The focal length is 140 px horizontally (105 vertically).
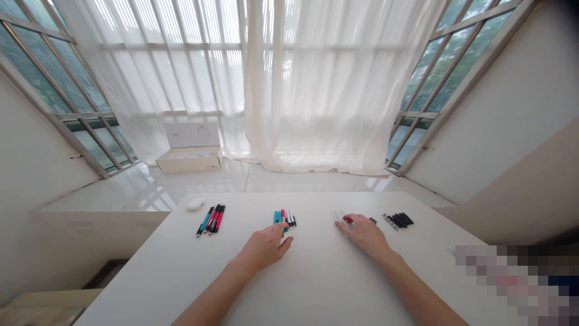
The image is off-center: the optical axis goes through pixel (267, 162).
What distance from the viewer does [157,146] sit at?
100.5 centimetres

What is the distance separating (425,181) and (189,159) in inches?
51.59

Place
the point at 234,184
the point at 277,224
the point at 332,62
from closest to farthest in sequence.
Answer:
the point at 277,224 < the point at 332,62 < the point at 234,184

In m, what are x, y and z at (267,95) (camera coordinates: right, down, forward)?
(-0.001, -0.503, 0.794)

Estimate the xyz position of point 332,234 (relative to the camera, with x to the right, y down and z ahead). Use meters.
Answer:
(0.198, 0.288, 0.428)

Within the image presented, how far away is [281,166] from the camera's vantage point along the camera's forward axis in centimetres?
87.5

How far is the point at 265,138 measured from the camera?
34.45 inches

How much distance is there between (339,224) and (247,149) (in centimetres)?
85.3

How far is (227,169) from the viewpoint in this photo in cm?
126.5

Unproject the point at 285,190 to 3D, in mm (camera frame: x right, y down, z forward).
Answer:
(166, 334, 1272)

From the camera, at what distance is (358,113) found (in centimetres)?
87.1

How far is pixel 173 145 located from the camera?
0.998 m

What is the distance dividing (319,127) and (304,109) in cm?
17.1

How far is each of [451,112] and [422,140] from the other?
178mm

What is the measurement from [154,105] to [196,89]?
0.313m

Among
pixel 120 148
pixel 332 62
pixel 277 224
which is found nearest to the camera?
pixel 277 224

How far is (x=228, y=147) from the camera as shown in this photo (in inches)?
42.81

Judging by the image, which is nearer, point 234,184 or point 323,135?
point 323,135

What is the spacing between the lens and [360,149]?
3.088 feet

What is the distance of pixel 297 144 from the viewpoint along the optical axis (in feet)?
3.158

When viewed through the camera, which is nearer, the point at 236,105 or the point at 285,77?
the point at 285,77

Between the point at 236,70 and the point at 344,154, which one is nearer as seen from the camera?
the point at 236,70

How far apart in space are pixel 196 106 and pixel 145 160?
0.604 metres
